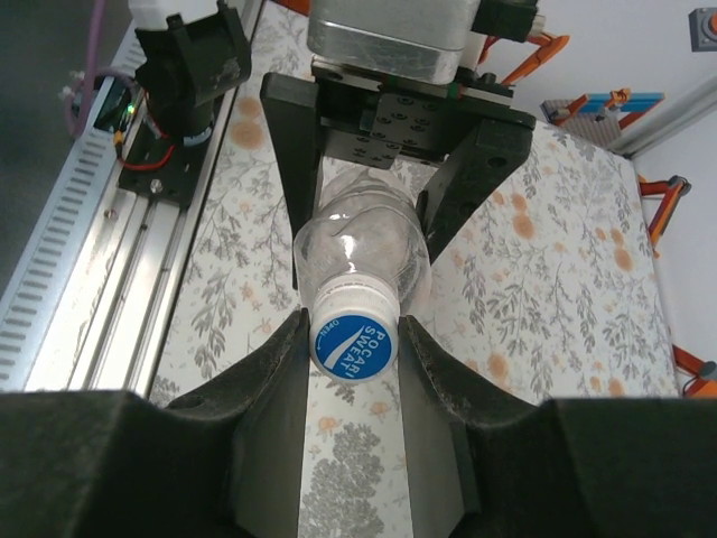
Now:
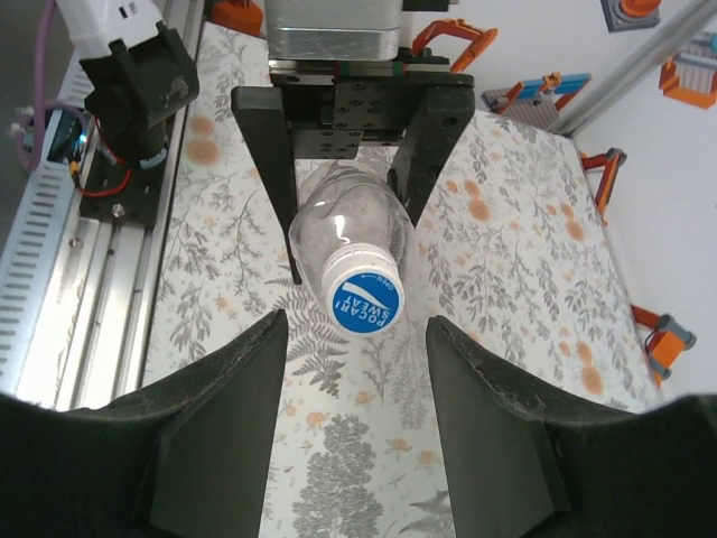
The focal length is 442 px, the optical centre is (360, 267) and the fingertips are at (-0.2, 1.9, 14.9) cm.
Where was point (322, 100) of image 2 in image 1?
[365, 103]
